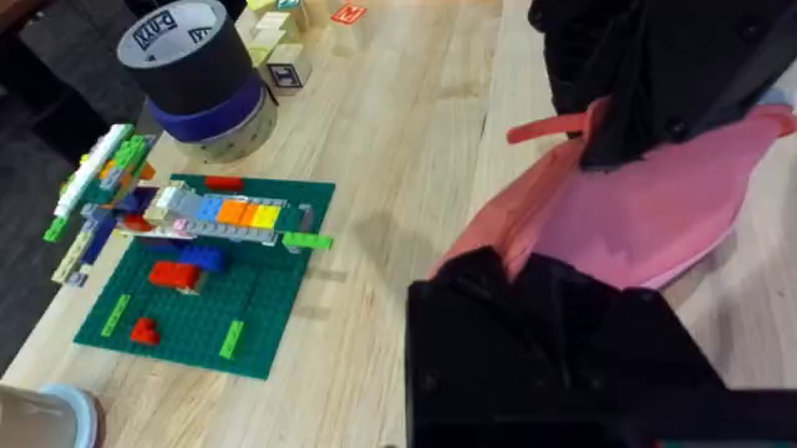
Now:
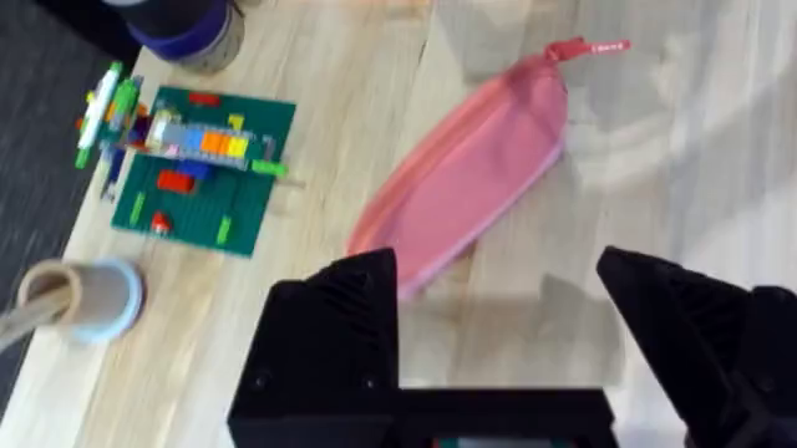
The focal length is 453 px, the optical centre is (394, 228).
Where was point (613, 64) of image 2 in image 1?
hidden
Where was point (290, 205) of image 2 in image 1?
[326, 303]
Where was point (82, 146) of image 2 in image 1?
[60, 211]
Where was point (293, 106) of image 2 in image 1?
[332, 185]
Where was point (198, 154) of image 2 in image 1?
[212, 229]
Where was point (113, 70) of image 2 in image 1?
[118, 128]
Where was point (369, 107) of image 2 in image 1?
[425, 183]
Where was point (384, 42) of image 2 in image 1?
[437, 120]
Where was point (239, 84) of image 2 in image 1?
[267, 168]
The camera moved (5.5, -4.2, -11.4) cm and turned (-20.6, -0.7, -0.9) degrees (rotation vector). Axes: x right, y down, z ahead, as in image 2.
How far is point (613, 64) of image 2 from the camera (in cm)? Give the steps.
Match in image 1: hidden, so can't triangulate
Depth ≈ 39.9 cm
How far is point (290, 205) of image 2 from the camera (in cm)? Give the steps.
Match in image 1: (326, 303)
Lens distortion: small
Without the rotation = (326, 303) rotated by (20.6, 0.7, 0.9) degrees = (331, 137)
Parallax in y = 137 - 205 = -68 px
Pixels from centre = 137 - 228 = -91 px
Depth = (focal length × move down - pixels from centre × move ahead) / parallax = (453 × (-4.2) - (-91) × (-11.4)) / (-68) = (-1902.6 - 1037.4) / (-68) = -2940 / (-68) = 43.2 cm
